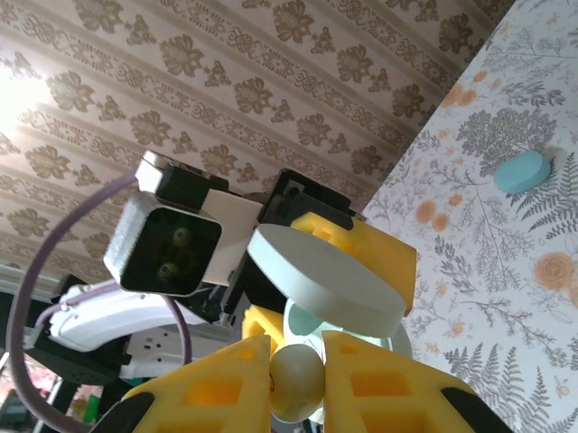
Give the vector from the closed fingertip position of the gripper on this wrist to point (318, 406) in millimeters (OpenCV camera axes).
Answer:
(5, 9, -11)

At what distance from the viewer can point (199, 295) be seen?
30.6 centimetres

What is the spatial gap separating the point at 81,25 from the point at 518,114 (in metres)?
0.663

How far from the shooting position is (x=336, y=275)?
0.325ft

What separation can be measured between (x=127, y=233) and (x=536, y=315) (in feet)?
1.336

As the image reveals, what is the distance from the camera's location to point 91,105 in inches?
23.76

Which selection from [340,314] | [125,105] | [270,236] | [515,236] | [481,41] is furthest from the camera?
[481,41]

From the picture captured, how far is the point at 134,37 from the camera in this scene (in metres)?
0.564

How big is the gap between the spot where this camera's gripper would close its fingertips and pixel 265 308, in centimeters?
8.1

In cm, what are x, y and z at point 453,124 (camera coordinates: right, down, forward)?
(27.2, -15.5, 58.7)

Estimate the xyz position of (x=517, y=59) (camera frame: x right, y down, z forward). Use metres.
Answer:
(0.337, -0.233, 0.520)

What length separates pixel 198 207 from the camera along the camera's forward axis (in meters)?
0.176

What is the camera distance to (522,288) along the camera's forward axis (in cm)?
39.2

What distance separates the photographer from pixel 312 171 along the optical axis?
0.742m

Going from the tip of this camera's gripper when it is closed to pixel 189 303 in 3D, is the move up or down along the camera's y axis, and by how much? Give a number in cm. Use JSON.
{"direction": "down", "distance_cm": 4.4}

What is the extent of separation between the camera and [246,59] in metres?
0.612

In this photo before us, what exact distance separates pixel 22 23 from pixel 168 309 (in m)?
0.516

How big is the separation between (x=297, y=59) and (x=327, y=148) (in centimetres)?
18.0

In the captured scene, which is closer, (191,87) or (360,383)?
(360,383)

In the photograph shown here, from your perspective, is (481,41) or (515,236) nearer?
(515,236)

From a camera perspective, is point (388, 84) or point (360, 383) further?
point (388, 84)

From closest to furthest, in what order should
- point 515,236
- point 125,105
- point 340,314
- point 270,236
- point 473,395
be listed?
point 473,395 < point 340,314 < point 270,236 < point 515,236 < point 125,105

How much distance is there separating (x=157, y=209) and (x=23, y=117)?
2.022 ft

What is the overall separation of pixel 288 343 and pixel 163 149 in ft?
1.971

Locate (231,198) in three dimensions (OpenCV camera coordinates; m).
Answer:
(-0.033, -0.010, 0.193)

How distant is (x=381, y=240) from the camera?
0.142 meters

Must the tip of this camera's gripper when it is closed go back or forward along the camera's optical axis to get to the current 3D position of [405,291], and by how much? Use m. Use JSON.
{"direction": "forward", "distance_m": 0.038}
